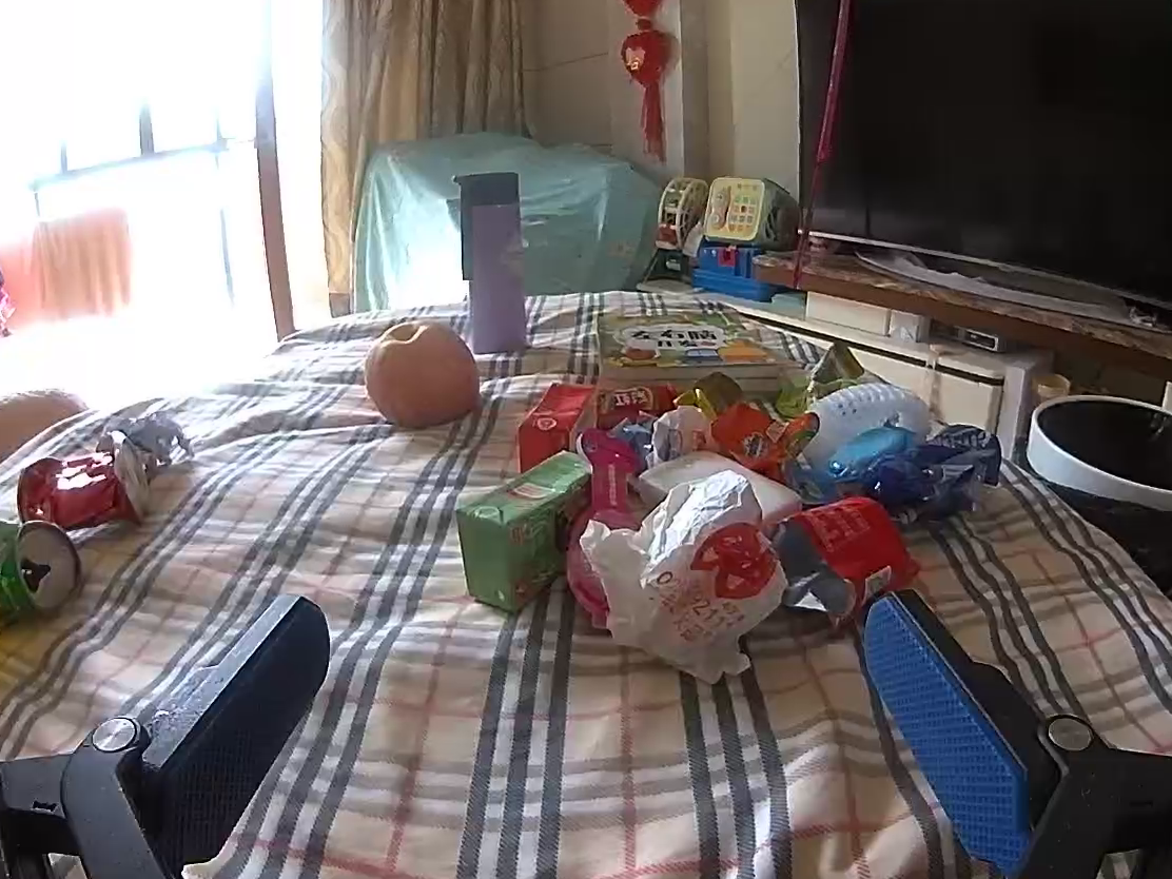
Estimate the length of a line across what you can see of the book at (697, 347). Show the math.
Real size ≈ 16.8 cm
Edge pixels: (600, 345), (776, 350)
Apparent size = sqrt((776 - 600)^2 + (350 - 345)^2) = 176 px
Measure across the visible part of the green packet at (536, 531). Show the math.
Real size ≈ 6.9 cm
Edge pixels: (465, 568), (587, 506)
Apparent size = sqrt((587 - 465)^2 + (568 - 506)^2) = 137 px
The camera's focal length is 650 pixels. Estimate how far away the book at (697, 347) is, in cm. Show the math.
Distance from the camera = focal length * real size / apparent size = 650 * 16.8 / 176 = 62.0 cm
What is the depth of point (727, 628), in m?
0.247
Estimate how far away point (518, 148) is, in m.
2.346
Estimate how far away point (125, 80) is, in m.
2.681
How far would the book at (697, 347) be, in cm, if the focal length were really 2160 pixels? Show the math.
Distance from the camera = focal length * real size / apparent size = 2160 * 16.8 / 176 = 206.2 cm
